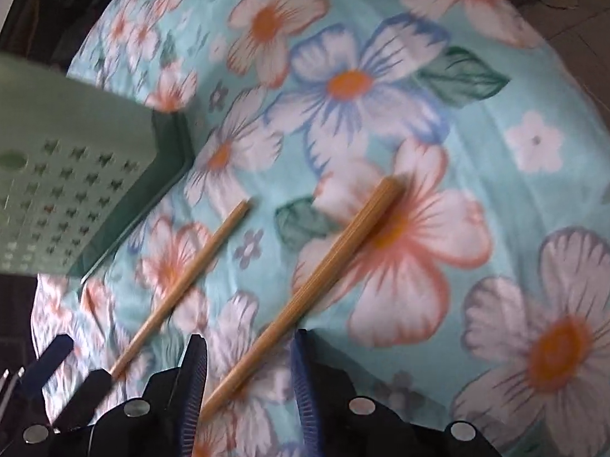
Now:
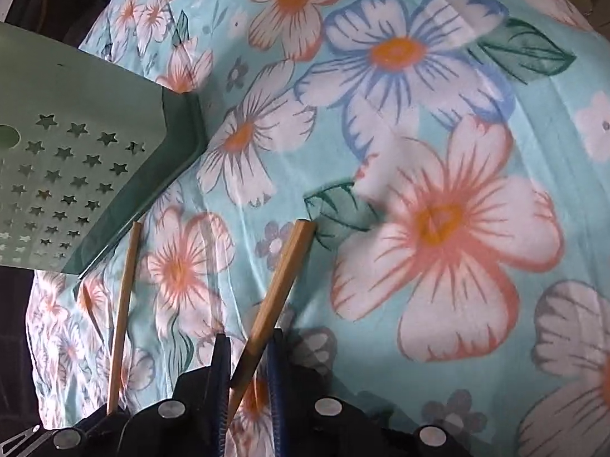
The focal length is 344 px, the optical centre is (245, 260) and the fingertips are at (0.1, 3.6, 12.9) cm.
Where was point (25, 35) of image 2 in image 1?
[27, 67]
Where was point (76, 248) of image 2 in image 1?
[78, 255]
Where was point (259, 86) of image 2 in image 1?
[237, 109]
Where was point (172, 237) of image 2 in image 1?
[165, 244]
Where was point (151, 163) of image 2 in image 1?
[144, 179]
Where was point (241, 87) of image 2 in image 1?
[221, 109]
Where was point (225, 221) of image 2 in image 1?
[210, 230]
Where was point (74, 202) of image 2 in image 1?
[76, 215]
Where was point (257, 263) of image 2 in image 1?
[233, 265]
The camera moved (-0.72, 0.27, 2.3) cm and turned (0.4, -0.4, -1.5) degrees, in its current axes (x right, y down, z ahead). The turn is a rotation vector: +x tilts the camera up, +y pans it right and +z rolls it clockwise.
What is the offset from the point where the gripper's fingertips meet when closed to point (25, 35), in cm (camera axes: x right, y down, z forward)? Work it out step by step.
In image 1: (27, 67)
Lens distortion: too large to triangulate
Estimated depth ≈ 11.4 cm
Right of the camera ≈ -10.7 cm
Down from the camera ≈ -11.0 cm
Offset = (right, down, depth) - fingertips = (-10.7, -11.0, 11.4) - (0.1, 3.6, 12.9) = (-10.8, -14.6, -1.5) cm
Between the fingers? no
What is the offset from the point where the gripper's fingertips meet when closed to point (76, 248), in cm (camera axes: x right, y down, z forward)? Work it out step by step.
In image 1: (78, 255)
Lens distortion: too large to triangulate
Estimated depth ≈ 23.6 cm
Right of the camera ≈ -12.8 cm
Down from the camera ≈ -0.9 cm
Offset = (right, down, depth) - fingertips = (-12.8, -0.9, 23.6) - (0.1, 3.6, 12.9) = (-12.9, -4.5, 10.7) cm
Between the fingers? no
